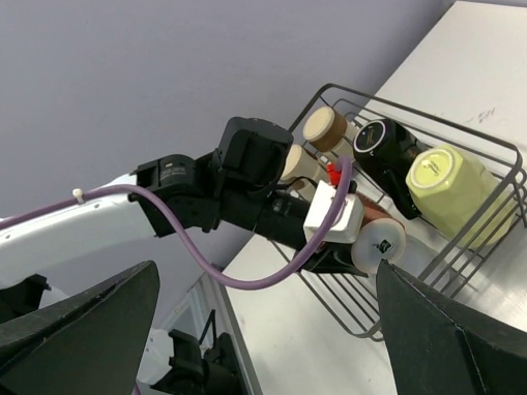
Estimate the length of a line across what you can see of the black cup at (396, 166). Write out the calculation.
Real span ≈ 7.5 cm
Opposite edges: (377, 184), (421, 144)
Apparent span = √((421 − 377)² + (184 − 144)²) = 59 px
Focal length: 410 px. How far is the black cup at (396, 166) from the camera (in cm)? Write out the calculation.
Distance from the camera = focal length × real span / apparent span = 410 × 7.5 / 59 = 52.1 cm
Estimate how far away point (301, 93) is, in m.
0.780
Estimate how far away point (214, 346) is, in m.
0.746
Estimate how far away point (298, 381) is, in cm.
59.4
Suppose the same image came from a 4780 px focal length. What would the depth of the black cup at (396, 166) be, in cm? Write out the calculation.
Distance from the camera = focal length × real span / apparent span = 4780 × 7.5 / 59 = 607.6 cm
